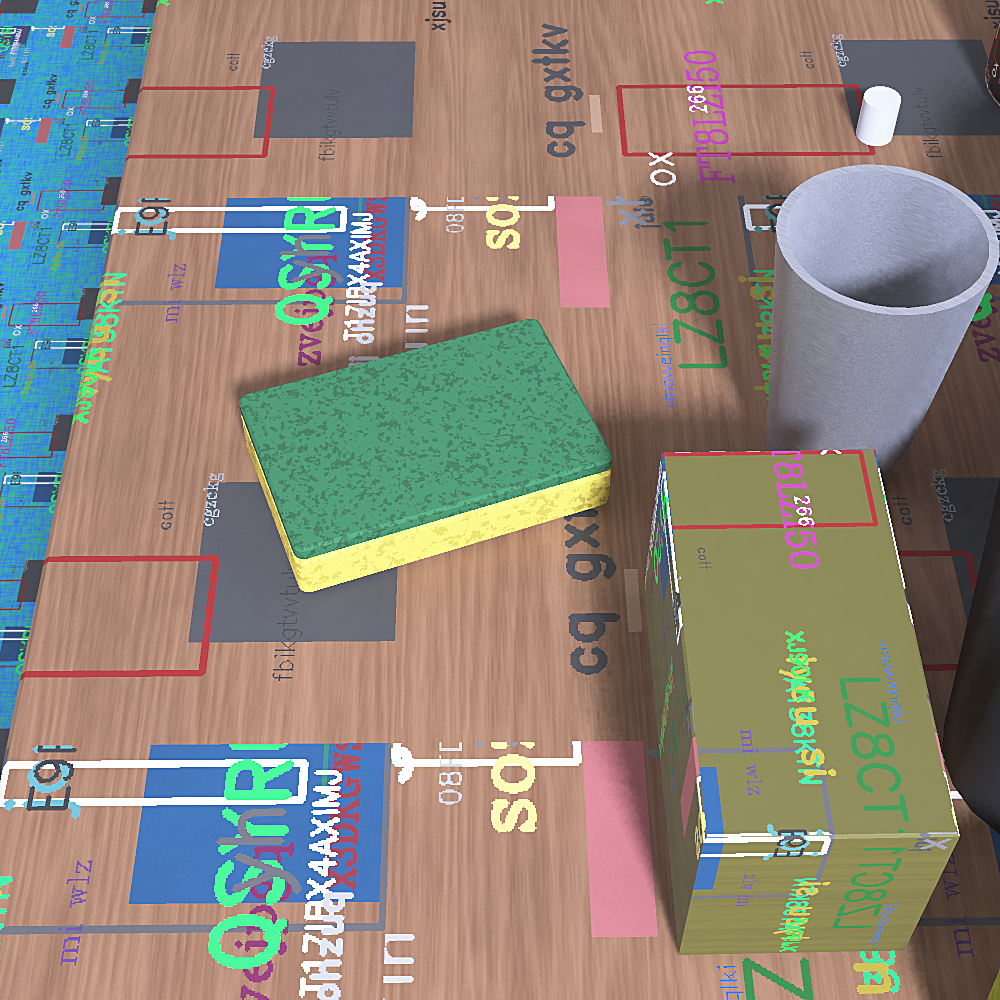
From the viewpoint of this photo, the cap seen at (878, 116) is 659 millimeters away.
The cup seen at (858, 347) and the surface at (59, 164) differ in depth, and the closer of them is the cup seen at (858, 347).
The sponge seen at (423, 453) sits 534 millimeters from the camera.
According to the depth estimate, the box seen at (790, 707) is 421 millimeters from the camera.
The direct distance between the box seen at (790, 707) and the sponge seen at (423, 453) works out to 166 millimeters.
